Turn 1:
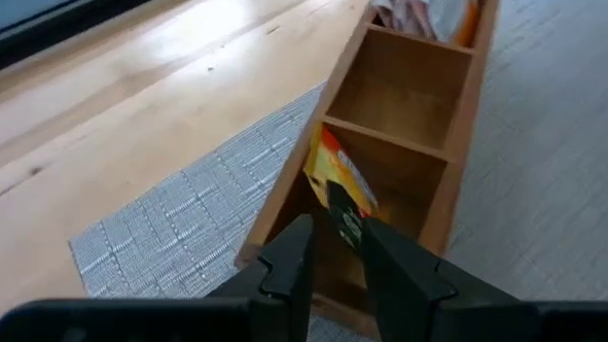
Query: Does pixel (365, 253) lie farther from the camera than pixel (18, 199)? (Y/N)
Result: N
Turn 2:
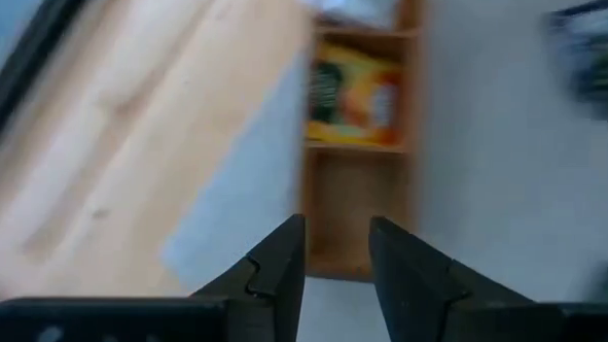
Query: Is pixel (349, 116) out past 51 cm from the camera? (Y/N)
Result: N
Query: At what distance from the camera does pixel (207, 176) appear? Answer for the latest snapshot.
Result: 27.6 cm
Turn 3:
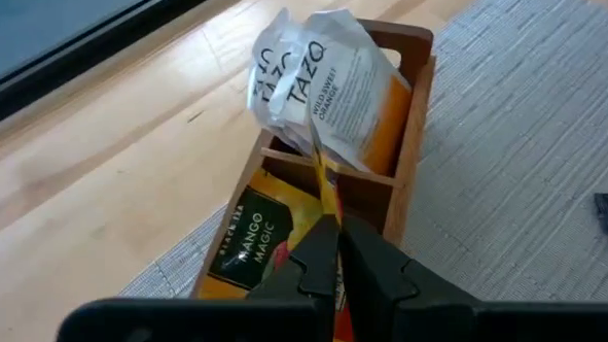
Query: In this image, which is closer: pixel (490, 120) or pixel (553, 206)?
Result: pixel (553, 206)
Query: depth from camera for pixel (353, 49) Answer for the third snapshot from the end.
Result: 18.9 cm
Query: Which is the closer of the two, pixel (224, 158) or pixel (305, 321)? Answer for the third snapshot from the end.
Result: pixel (305, 321)
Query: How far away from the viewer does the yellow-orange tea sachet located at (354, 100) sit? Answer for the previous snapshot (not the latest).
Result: 22.7 cm
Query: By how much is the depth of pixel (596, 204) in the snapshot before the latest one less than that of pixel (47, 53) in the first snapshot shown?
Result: 4.3 cm
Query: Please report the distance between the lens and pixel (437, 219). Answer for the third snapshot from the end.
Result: 14.6 cm
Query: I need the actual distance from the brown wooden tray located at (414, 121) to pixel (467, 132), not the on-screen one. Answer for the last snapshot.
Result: 7.1 cm
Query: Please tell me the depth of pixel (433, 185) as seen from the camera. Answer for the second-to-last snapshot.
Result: 25.3 cm
